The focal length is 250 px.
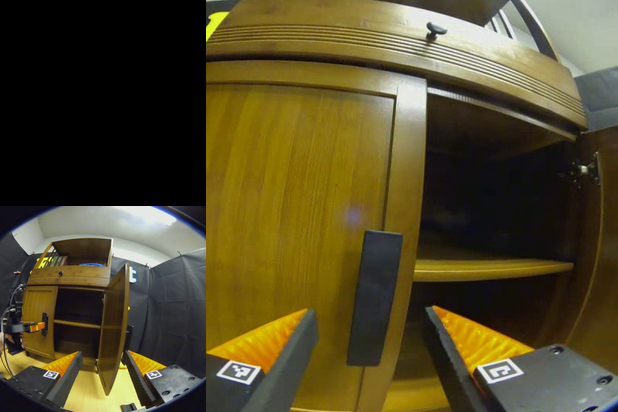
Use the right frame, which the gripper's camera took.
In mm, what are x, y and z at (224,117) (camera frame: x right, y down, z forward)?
(-180, -98, 177)

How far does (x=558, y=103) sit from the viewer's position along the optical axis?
309 millimetres

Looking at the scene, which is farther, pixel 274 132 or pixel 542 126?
pixel 542 126

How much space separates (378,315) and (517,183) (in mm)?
416

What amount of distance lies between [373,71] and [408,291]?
0.262 m

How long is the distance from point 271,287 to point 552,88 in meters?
0.483

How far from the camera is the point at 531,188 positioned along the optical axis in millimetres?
446

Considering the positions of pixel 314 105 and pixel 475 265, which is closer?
pixel 314 105

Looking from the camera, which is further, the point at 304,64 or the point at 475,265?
the point at 475,265

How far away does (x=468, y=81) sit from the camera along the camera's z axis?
26.3 centimetres

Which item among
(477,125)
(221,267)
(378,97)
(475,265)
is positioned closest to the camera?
(221,267)

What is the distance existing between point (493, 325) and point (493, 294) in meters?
0.081

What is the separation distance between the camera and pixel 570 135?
0.331 m

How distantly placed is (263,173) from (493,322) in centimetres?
54.9

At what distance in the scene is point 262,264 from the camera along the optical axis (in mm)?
193

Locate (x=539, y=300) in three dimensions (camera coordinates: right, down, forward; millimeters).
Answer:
(234, 190, 375)

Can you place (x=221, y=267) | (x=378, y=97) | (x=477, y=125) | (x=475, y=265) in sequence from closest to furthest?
(x=221, y=267), (x=378, y=97), (x=475, y=265), (x=477, y=125)

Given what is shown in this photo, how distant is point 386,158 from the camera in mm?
233

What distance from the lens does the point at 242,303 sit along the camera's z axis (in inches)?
7.25

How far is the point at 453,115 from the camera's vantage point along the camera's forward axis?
33.5 centimetres

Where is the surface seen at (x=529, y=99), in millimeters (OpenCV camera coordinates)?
(171, -162, 290)

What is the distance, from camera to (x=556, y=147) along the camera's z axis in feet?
1.246

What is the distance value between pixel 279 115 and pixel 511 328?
0.553 metres
